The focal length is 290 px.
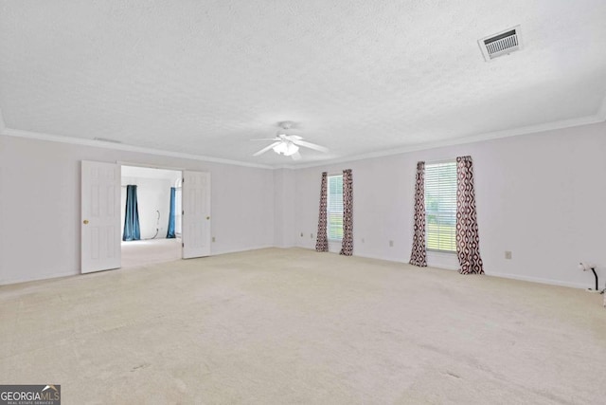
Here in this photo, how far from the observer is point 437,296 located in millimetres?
3928

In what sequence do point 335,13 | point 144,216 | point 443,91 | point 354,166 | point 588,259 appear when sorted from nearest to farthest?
point 335,13 → point 443,91 → point 588,259 → point 354,166 → point 144,216

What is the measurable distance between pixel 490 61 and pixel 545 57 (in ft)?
1.47

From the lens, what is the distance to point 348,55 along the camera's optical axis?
2420mm

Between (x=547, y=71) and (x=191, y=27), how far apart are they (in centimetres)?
316

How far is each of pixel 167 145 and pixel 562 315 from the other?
260 inches

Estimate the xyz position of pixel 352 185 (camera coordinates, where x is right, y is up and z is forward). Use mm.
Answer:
(1229, 421, 7250)

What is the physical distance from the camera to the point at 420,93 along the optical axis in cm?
325

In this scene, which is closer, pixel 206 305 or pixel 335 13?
pixel 335 13

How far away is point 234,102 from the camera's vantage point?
3473mm

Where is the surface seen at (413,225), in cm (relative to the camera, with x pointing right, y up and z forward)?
(229, -47, 609)

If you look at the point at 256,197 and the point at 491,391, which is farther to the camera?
the point at 256,197

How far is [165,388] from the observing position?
1938 millimetres

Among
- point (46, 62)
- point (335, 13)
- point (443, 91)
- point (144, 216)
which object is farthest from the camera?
point (144, 216)

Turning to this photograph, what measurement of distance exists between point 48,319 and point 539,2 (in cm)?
504

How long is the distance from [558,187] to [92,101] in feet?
21.4

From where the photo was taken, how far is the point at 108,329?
288 cm

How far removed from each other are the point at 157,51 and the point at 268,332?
2.62 meters

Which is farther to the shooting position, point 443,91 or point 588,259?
point 588,259

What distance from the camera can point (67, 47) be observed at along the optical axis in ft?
7.52

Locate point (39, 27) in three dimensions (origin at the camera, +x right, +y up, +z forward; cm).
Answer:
(-181, 120, 202)

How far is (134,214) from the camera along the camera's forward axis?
1053cm

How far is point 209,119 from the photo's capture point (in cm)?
411
